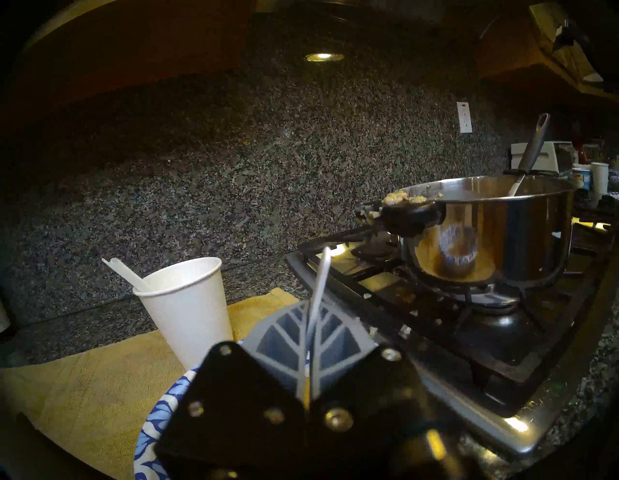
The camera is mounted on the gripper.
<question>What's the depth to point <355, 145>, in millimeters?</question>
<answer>627mm</answer>
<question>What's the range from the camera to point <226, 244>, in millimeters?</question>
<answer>552mm</answer>
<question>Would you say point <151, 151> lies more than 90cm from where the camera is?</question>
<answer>No</answer>
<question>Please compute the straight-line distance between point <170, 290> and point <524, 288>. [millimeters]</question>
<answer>311mm</answer>
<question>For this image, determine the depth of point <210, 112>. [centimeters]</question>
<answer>48.8cm</answer>
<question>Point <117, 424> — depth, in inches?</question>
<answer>6.4in</answer>
